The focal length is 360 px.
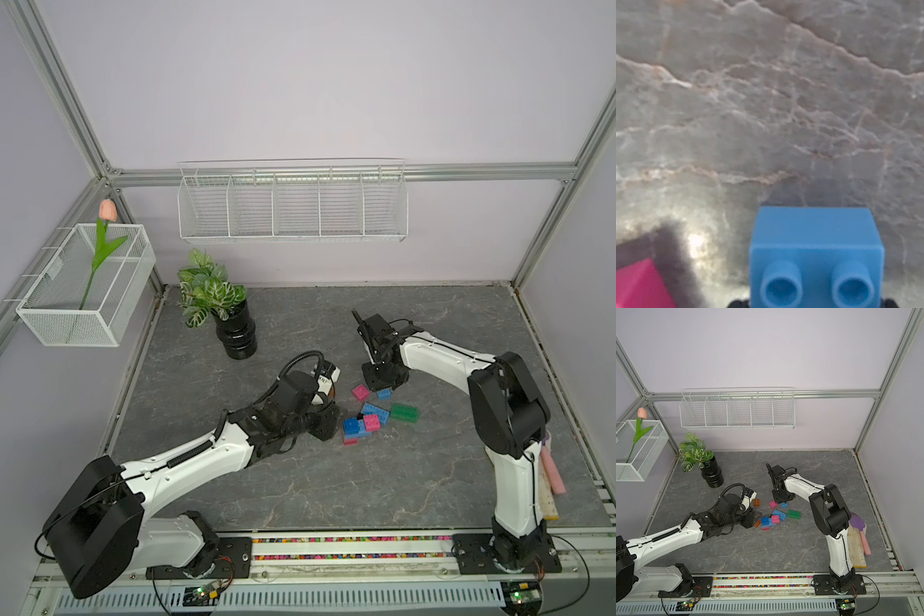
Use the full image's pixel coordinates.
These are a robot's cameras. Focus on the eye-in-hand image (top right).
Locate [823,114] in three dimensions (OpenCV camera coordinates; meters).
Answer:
(0.014, -0.010, 0.092)

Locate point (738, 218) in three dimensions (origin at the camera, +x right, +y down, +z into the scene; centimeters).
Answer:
(-0.8, 1.6, 10.3)

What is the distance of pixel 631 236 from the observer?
0.352ft

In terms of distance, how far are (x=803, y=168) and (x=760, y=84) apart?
0.024 m

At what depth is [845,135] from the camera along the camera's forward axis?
3.68 inches

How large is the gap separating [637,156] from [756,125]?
33 mm

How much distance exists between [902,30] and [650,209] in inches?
3.16

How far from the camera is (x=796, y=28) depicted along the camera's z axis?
0.086m

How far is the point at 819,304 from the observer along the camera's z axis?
0.285ft

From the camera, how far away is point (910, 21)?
8.3cm

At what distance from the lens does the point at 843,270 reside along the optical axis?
0.268ft

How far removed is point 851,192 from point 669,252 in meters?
0.054

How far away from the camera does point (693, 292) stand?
4.38 inches

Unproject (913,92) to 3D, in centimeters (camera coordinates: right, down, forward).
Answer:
(3.8, -1.5, 8.9)

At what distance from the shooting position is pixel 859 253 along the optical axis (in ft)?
0.273

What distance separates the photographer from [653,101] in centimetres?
9.5

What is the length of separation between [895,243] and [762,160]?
1.74 inches
